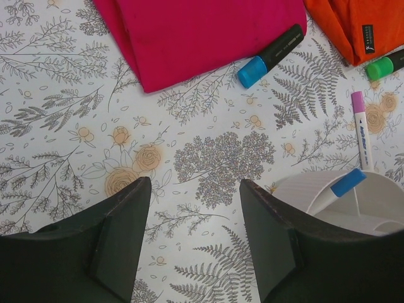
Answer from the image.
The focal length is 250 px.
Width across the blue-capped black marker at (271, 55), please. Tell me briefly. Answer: Just about 2.4 cm.
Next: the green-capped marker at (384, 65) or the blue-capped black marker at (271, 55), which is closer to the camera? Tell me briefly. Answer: The blue-capped black marker.
